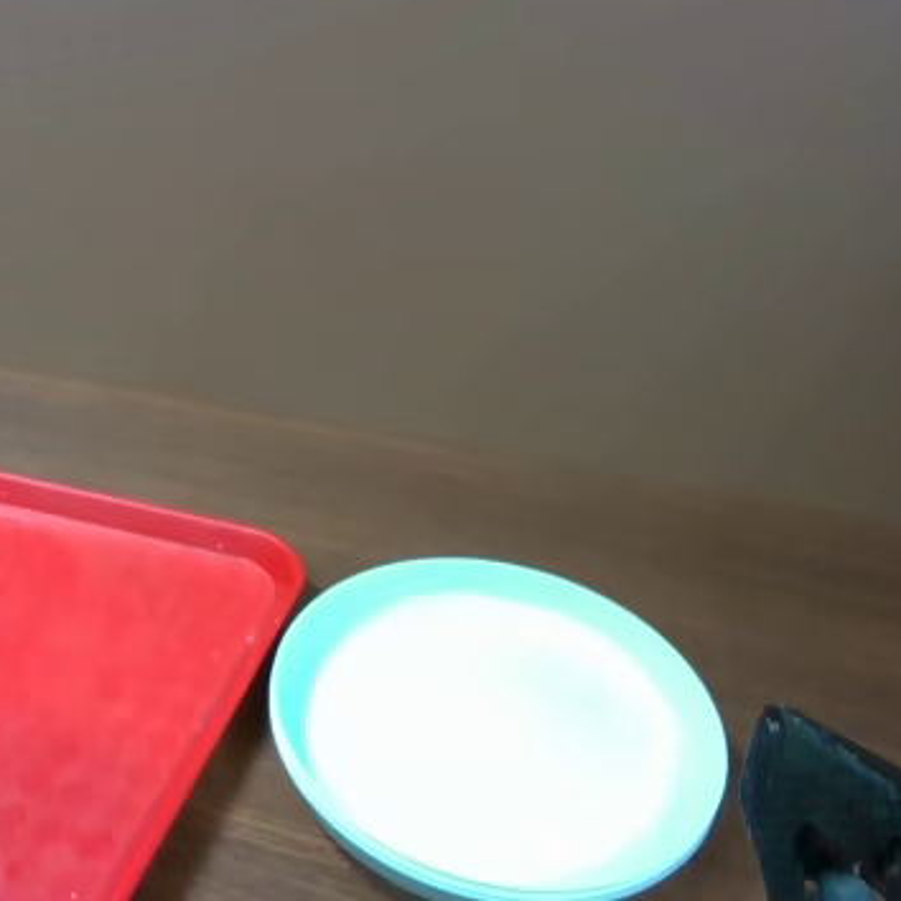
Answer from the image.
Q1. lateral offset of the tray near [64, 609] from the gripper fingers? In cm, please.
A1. About 14.3 cm to the left.

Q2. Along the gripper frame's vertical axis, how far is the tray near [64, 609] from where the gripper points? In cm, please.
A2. Move 17.5 cm down.

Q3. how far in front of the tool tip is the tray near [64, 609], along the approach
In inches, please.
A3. 10.4 in or so.

